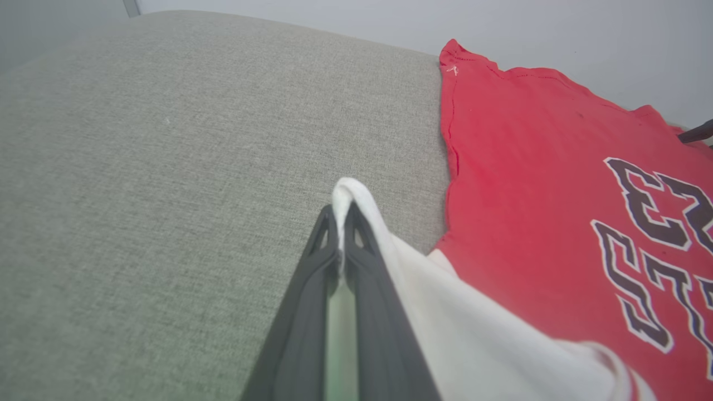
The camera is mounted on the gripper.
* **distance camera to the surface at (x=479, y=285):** 5 in
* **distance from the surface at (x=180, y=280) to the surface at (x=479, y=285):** 5 in
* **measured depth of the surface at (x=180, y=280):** 4 in
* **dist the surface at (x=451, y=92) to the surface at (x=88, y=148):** 11 in
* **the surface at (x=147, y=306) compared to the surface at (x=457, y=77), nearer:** The surface at (x=147, y=306)
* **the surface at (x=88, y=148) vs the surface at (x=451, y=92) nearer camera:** The surface at (x=88, y=148)
